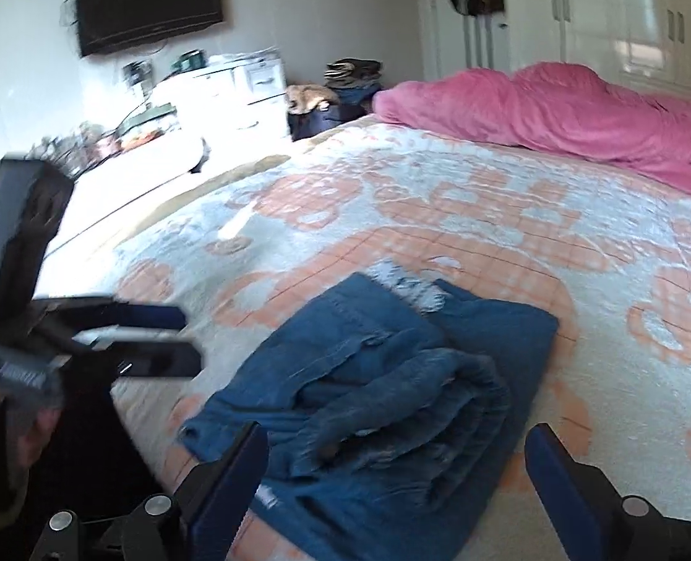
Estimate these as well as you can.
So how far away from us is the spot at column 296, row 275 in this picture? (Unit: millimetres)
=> Roughly 407mm from the viewpoint.
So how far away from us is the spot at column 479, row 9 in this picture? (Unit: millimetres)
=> Roughly 2520mm from the viewpoint.
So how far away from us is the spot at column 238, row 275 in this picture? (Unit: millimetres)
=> Roughly 430mm from the viewpoint.
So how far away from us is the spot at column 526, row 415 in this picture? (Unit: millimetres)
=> Roughly 200mm from the viewpoint.
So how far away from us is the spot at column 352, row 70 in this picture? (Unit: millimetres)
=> Roughly 2221mm from the viewpoint.
